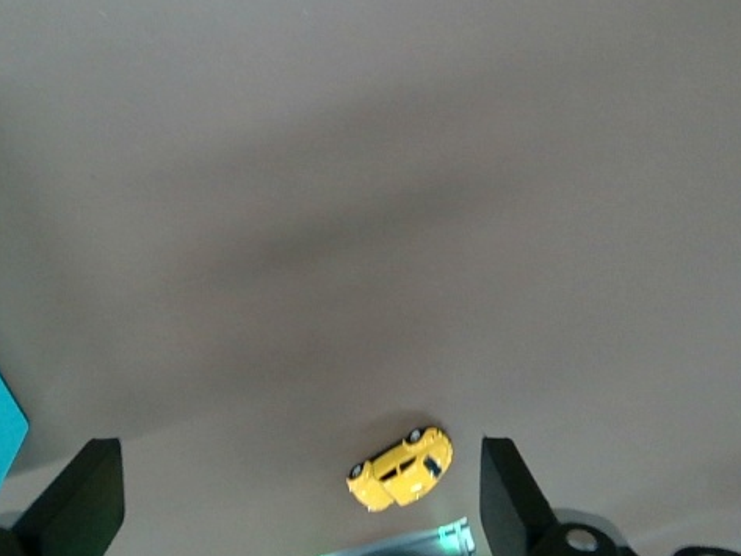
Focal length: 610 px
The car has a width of 2.0 in.
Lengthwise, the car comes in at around 4.2 in.
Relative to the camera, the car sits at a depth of 22.2 in.
